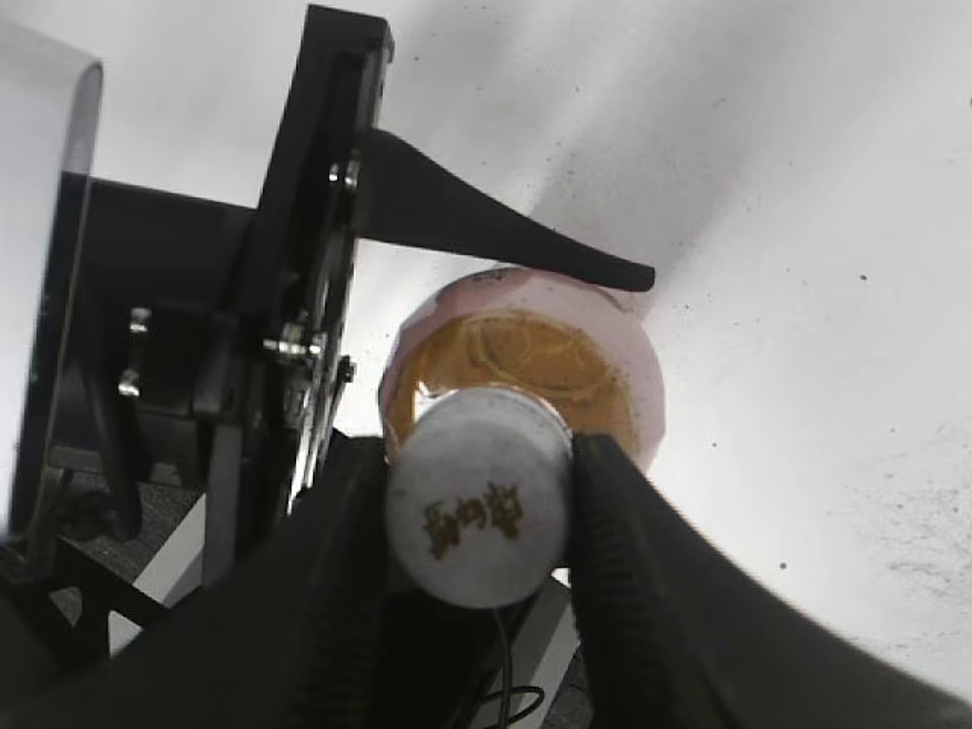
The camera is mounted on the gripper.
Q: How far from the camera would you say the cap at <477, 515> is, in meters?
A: 0.106 m
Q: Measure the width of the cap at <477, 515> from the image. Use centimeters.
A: 2.6 cm
